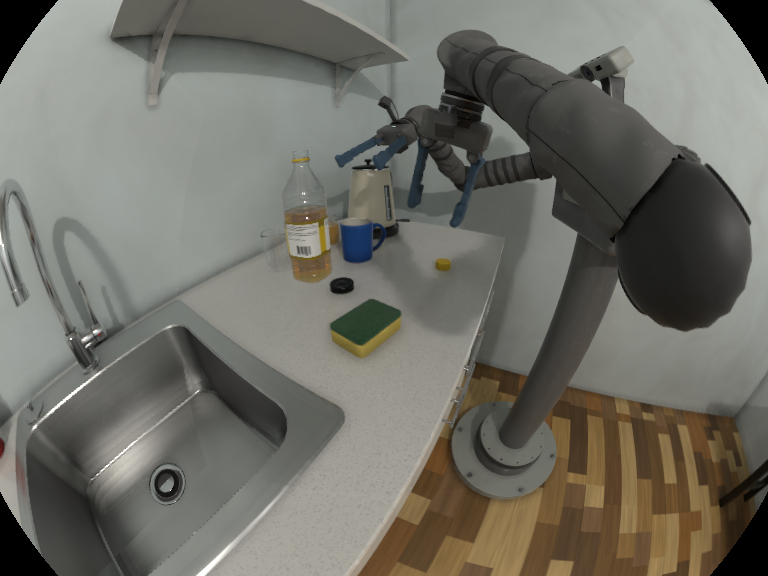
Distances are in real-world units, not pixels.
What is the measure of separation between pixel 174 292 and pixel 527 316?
148.8cm

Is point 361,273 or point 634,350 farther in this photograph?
point 634,350

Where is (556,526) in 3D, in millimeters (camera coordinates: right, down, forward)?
(720, 996, 590)

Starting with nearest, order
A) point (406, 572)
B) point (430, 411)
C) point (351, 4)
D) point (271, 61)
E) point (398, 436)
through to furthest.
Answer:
point (398, 436) < point (430, 411) < point (271, 61) < point (406, 572) < point (351, 4)

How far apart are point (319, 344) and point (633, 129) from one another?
0.41 meters

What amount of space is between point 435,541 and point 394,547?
158 mm

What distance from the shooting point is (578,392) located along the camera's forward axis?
1214mm

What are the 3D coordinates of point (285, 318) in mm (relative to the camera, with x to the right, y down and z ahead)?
(-171, 53, 431)

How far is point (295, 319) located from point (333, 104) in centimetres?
80.8

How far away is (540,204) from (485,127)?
3.030 feet

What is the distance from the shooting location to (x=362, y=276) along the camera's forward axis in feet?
1.87

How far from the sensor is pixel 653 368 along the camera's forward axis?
91.0 cm

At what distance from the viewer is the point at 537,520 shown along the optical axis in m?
0.65

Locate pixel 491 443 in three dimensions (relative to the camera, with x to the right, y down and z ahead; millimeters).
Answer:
(456, 660, 912)

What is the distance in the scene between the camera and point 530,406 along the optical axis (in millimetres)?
751

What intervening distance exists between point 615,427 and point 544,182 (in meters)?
1.41

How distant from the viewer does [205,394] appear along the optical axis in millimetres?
455

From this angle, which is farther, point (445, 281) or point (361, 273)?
point (361, 273)

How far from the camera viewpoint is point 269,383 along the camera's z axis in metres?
0.30

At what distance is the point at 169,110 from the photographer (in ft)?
1.12

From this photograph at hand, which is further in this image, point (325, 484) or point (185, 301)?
point (185, 301)

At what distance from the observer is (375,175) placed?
71.8 centimetres

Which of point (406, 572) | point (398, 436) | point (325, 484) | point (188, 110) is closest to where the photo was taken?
point (325, 484)
